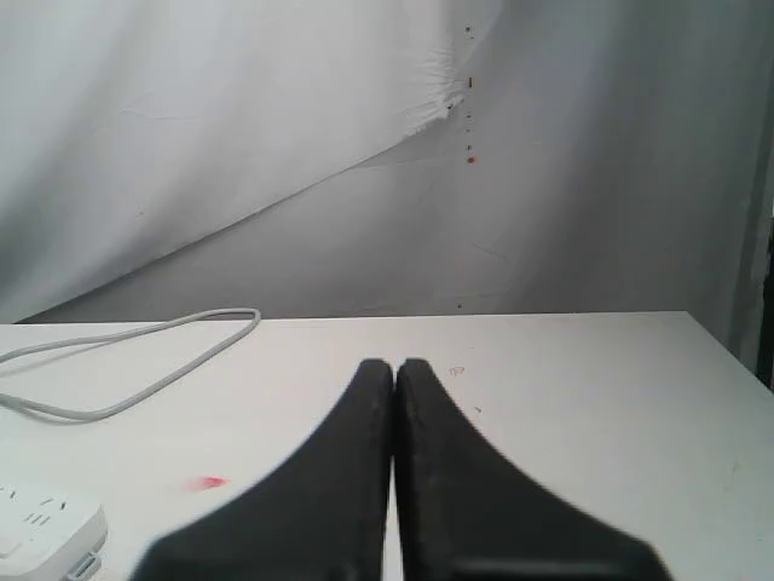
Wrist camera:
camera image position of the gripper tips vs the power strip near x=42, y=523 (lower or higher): Higher.
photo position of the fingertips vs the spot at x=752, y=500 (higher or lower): Higher.
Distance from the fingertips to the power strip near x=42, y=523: 35.7cm.
